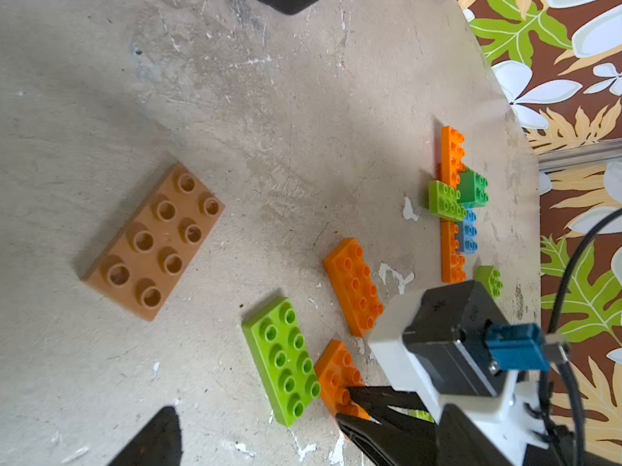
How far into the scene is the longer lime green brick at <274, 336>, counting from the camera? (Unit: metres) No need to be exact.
About 0.20 metres.
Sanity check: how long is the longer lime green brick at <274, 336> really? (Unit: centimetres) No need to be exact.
About 6 centimetres.
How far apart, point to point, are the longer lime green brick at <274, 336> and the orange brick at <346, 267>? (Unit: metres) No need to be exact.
About 0.08 metres.
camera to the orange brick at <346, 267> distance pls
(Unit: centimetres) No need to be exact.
About 25 centimetres.
